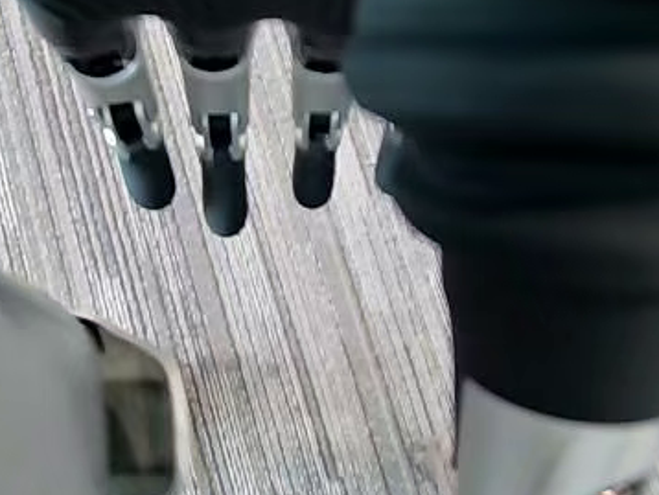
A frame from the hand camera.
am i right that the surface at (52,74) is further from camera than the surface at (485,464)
Yes.

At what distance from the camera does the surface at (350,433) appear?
It's roughly 43.1 cm from the lens.

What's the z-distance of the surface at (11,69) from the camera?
I'd say 42.8 cm.

